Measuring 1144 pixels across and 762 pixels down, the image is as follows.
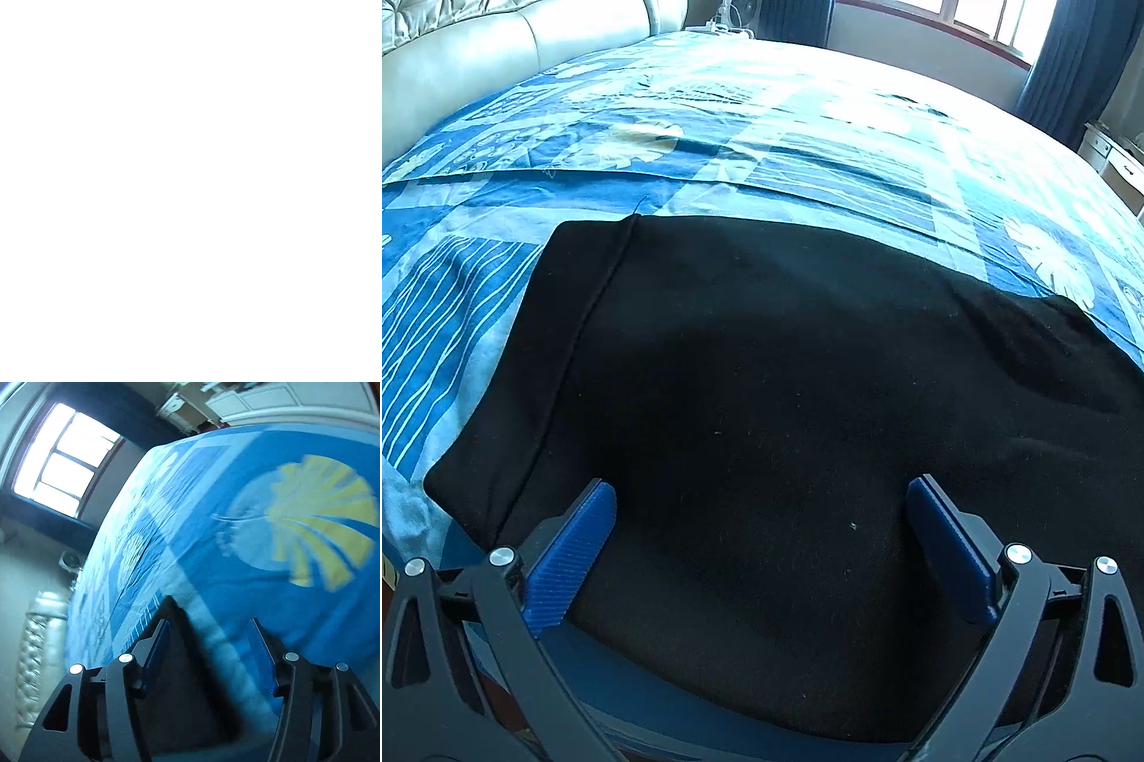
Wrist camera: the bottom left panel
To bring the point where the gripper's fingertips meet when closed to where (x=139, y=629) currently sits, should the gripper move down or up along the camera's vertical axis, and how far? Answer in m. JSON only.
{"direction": "down", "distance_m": 0.032}

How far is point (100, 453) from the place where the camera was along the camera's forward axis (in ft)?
7.904

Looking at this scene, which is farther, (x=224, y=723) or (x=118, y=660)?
(x=224, y=723)

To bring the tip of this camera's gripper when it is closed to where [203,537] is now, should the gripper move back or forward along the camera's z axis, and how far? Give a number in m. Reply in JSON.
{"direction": "forward", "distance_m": 0.052}

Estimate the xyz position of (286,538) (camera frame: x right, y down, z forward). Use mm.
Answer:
(65, -23, 107)

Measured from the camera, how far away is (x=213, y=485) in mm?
205

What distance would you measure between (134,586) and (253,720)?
24.6 centimetres

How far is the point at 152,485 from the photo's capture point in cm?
46.1

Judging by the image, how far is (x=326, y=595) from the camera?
77 millimetres

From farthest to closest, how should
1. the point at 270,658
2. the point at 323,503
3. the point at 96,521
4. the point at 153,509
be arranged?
the point at 96,521 → the point at 153,509 → the point at 323,503 → the point at 270,658

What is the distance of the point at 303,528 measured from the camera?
0.099m

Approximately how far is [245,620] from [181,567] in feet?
0.318

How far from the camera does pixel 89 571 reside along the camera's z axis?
0.968 m

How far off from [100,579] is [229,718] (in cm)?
56.2

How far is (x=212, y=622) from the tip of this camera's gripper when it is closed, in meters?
0.007

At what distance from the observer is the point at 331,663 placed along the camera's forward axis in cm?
6.2

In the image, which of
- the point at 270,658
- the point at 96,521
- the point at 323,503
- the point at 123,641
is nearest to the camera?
the point at 270,658

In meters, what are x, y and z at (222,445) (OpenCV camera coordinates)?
(0.046, -0.209, 0.240)

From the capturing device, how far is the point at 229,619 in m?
0.122

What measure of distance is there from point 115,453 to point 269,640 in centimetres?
327.1

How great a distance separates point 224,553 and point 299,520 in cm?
6.7

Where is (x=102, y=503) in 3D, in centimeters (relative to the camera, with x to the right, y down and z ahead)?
(-153.4, -117.1, 269.2)

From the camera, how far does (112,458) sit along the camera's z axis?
2.356 m

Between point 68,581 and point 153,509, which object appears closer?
point 153,509

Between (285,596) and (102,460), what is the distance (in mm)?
3549

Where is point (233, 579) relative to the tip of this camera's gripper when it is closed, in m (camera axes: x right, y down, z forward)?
(0.017, -0.036, 0.005)
